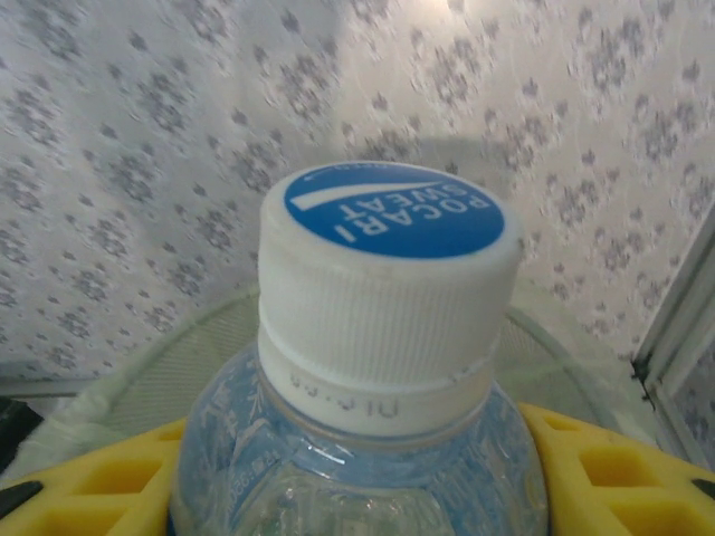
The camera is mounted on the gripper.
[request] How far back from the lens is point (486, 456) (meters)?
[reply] 0.067
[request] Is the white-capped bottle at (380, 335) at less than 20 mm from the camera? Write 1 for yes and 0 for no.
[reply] 0
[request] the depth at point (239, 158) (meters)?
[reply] 0.382
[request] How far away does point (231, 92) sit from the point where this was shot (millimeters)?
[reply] 343
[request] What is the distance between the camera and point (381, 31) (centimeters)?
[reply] 31.1
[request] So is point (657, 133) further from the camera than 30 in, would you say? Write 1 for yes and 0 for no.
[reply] 0
